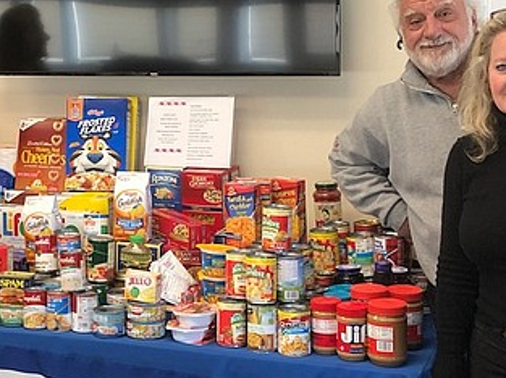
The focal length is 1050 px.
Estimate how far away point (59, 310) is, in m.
2.570
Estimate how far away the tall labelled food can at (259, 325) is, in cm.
236.5
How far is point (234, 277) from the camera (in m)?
2.396
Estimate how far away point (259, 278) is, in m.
2.357
